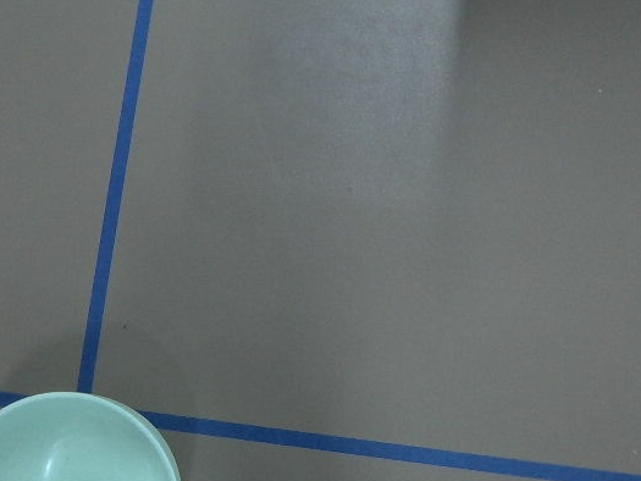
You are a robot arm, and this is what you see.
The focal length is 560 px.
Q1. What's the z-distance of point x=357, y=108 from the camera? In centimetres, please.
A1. 38.1 cm.

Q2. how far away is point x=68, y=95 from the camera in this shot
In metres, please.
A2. 0.384 m.

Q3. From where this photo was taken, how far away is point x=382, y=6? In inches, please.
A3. 15.3 in.

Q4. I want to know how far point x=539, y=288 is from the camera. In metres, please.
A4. 0.367 m.

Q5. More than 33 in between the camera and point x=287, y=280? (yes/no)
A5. No.

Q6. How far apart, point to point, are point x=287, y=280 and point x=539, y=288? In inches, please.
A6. 6.4 in.

